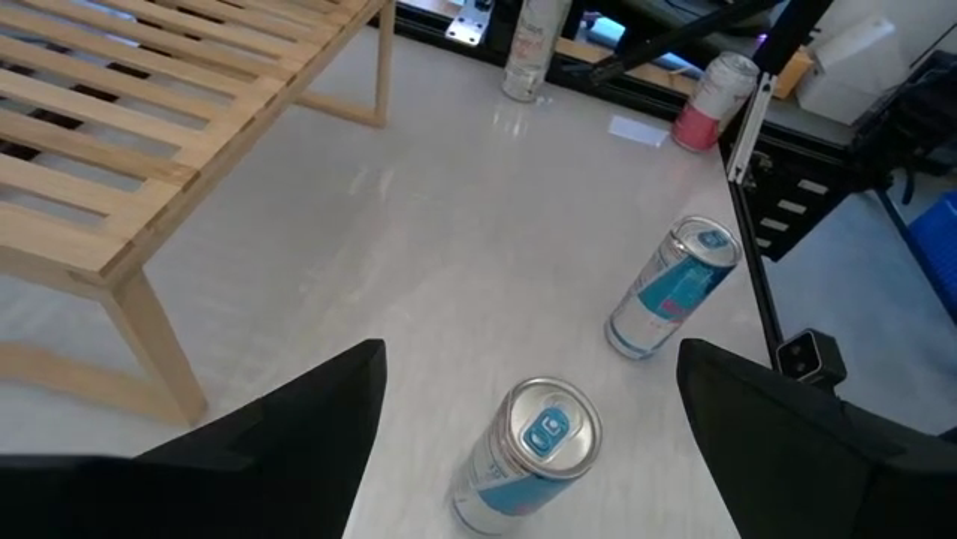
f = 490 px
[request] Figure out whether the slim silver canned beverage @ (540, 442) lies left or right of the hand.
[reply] right
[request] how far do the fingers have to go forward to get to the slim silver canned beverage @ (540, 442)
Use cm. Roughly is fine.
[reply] 9
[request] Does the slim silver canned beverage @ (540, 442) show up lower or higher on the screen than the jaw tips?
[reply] lower
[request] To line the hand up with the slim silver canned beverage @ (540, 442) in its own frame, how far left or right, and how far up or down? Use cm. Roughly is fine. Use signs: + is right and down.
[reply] [2, 10]
